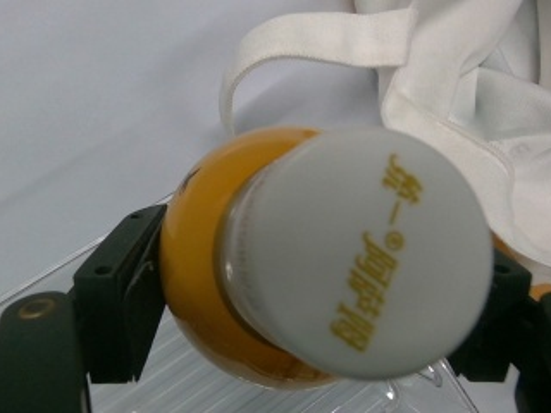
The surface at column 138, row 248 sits 3.1in from the camera.
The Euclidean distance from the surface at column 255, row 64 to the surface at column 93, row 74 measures 4.3in.
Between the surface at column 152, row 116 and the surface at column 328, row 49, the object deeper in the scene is the surface at column 152, row 116.
